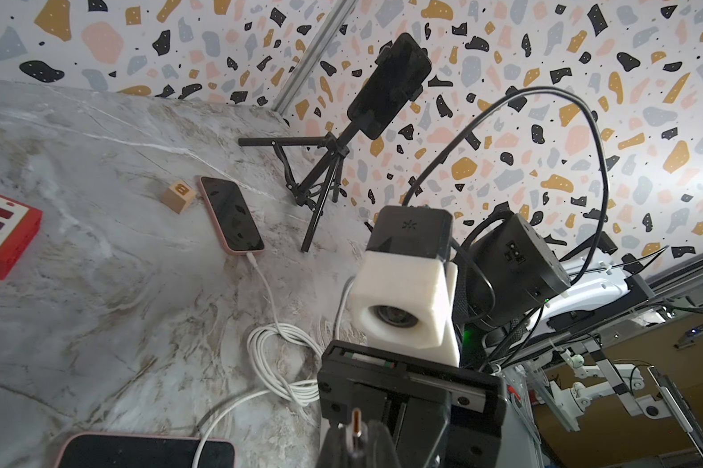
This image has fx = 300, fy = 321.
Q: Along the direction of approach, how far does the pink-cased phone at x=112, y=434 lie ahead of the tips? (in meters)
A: 0.12
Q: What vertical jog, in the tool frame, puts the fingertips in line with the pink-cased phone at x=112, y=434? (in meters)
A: down: 0.15
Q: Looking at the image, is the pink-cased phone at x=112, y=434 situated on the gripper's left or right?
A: left
